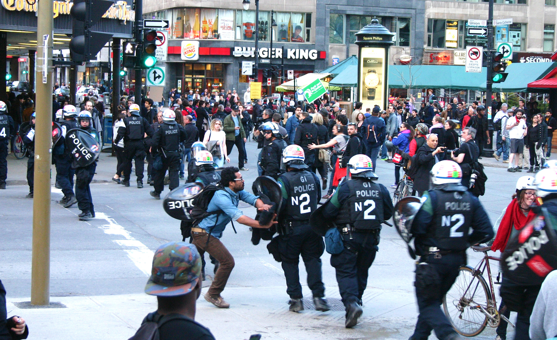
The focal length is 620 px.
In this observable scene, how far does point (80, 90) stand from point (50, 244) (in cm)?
4075

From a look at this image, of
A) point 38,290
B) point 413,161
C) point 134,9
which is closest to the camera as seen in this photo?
point 38,290

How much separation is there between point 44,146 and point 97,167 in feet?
38.0

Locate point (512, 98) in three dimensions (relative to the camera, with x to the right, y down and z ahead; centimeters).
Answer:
(1394, -428, 3672)

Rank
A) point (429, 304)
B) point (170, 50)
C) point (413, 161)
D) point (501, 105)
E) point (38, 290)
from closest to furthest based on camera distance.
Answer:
point (429, 304) → point (38, 290) → point (413, 161) → point (501, 105) → point (170, 50)

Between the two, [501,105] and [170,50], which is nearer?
[501,105]

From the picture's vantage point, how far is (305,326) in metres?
6.21

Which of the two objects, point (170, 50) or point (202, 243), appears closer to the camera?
point (202, 243)

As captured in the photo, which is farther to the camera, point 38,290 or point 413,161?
point 413,161

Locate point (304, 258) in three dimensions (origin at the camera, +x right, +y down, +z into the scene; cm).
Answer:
(29, 97, 675)

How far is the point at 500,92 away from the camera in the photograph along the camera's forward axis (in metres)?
34.4

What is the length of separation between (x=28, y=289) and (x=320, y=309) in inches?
139

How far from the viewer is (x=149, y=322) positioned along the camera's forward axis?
270cm

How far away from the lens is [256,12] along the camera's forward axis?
38.6m

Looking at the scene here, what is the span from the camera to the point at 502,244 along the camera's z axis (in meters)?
5.82

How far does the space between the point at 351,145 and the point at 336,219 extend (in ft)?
21.1

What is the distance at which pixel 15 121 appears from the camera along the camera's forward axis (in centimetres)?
2108

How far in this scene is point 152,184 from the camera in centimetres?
1468

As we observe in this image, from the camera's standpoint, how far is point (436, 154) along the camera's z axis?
10.8 m

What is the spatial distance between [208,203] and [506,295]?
3.35 meters

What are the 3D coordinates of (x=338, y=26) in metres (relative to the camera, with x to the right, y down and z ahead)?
(5.15, -12.24, 52.47)

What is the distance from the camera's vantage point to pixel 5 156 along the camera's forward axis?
1381 centimetres

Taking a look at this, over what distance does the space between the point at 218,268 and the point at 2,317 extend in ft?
12.1
